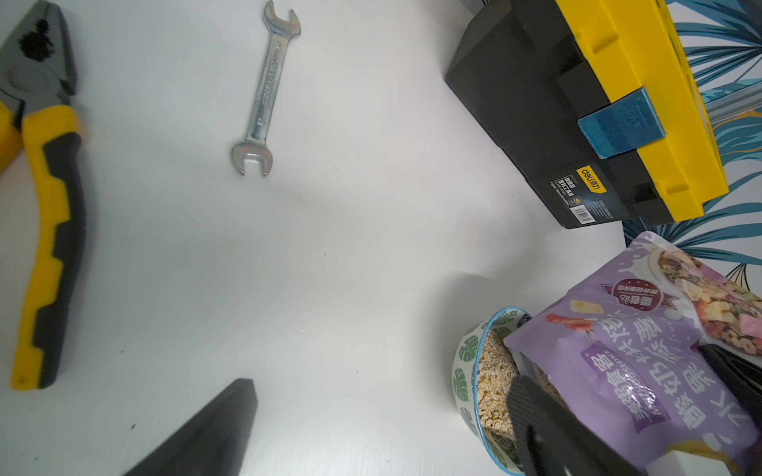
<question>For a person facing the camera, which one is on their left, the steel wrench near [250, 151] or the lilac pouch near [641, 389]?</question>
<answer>the lilac pouch</answer>
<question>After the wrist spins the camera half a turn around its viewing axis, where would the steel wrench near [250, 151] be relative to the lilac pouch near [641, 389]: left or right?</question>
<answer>right</answer>
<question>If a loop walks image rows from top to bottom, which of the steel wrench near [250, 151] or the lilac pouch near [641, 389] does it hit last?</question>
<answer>the lilac pouch</answer>
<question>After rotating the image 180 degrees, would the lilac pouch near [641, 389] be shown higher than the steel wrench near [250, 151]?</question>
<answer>yes</answer>
